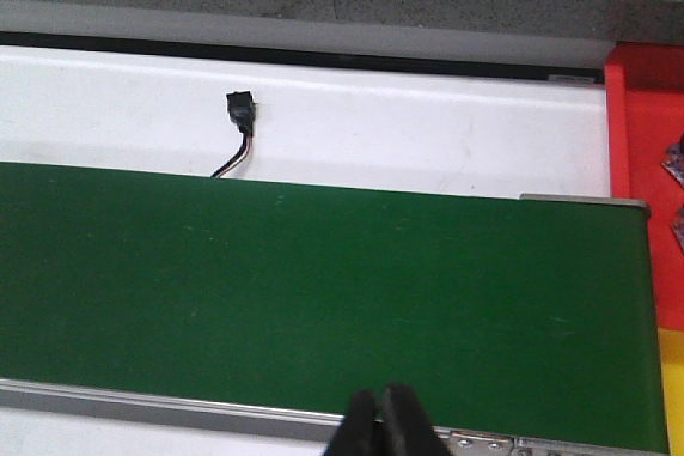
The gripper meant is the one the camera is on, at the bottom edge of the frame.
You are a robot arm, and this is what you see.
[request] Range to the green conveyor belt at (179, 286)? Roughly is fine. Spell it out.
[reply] three hundred fifty-six millimetres
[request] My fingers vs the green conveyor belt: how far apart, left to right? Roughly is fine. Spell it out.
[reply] left one hundred twenty-five millimetres
